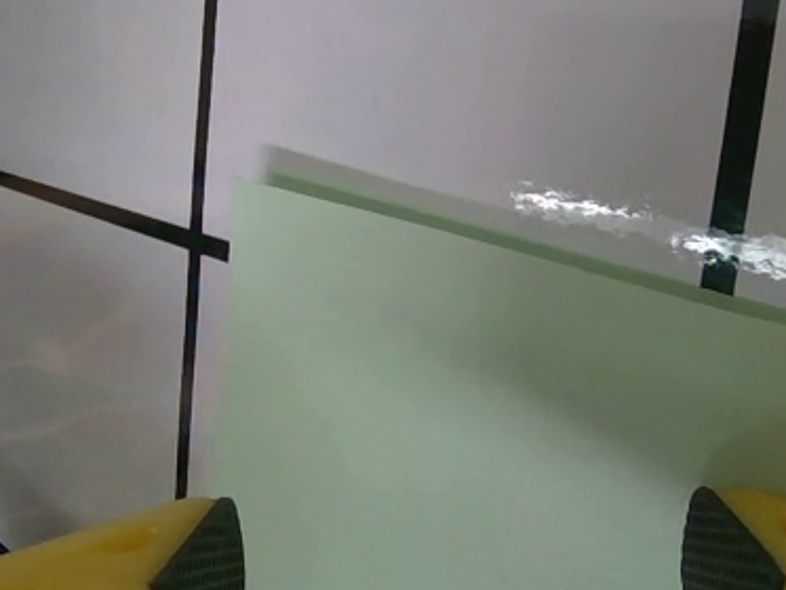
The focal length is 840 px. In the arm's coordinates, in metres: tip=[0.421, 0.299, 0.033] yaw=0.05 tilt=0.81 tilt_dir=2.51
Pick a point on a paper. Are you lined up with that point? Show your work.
Paper: at (489, 433)
Where the gripper would land, going straight down: (558, 494)
Gap right in the image ≈ -0.011 m
Gap up in the image ≈ 0.007 m
Image right, in the arm's axes = (cos(yaw), sin(yaw)) = (cos(0.05), sin(0.05)) = (0.999, 0.050)
Image up, in the arm's axes = (-sin(yaw), cos(yaw)) = (-0.050, 0.999)
Move = gap right × image right + gap up × image up = -0.011 × (0.999, 0.050) + 0.007 × (-0.050, 0.999) = (-0.011, 0.006) m
New position = tip + move = (0.421, 0.299) + (-0.011, 0.006) = (0.410, 0.305) m
Length of the move = √((-0.011)² + 0.006²) = 0.013 m
Lined up (within 0.02 m)? 0.013 < 0.02, so yes
